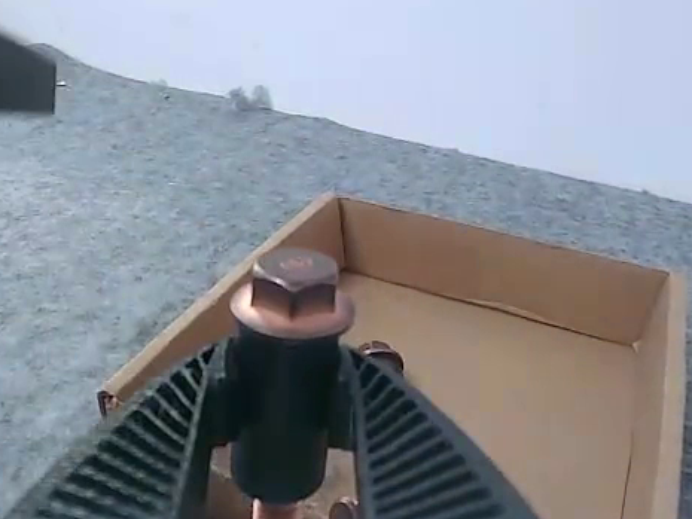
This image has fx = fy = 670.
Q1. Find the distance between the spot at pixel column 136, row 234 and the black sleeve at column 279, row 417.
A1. About 268 millimeters.

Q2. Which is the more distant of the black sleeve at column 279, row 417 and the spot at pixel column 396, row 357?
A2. The spot at pixel column 396, row 357 is the farther one.

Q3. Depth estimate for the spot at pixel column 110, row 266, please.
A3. Roughly 331 millimeters from the viewpoint.

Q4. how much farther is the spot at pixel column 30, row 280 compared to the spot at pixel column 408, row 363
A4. It's 55 millimeters farther away.

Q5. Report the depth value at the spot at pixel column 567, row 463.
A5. Depth: 229 millimeters.

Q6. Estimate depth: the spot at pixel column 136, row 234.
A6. Close to 358 millimeters.

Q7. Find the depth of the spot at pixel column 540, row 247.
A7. The depth is 272 millimeters.

